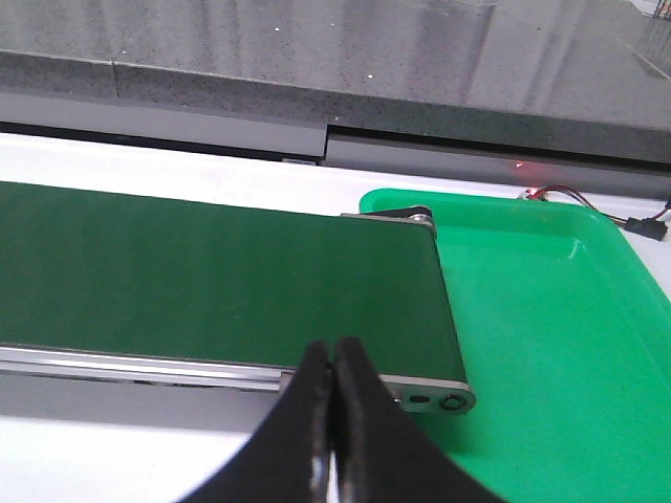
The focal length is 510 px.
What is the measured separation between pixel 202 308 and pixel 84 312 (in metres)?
0.068

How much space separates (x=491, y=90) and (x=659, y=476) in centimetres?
40.9

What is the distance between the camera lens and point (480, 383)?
386 mm

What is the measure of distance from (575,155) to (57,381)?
0.565 metres

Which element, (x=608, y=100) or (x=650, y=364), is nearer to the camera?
(x=650, y=364)

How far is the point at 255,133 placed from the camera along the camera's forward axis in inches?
22.62

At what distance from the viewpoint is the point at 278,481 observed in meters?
0.064

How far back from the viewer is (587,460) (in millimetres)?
346

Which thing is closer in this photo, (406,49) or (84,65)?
(84,65)

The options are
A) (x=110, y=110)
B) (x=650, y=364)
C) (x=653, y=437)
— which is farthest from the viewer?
(x=110, y=110)

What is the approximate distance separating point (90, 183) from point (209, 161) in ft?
0.402

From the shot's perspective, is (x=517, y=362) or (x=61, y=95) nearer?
(x=517, y=362)

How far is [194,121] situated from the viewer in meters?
0.564

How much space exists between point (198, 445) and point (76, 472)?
0.070 meters

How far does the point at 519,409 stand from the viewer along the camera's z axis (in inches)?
14.64

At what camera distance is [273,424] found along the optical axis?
7.8cm

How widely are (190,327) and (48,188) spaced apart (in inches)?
7.01

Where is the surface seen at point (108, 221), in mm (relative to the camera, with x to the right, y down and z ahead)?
(-160, -13, 372)

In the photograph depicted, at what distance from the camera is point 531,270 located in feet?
1.627

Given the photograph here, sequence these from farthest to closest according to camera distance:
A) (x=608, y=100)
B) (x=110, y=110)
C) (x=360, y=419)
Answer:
(x=608, y=100)
(x=110, y=110)
(x=360, y=419)

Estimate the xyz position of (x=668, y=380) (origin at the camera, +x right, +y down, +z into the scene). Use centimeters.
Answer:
(26.4, 11.1, 40.8)

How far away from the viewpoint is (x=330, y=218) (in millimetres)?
408

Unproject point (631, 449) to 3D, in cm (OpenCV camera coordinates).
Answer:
(20.6, 14.4, 35.7)
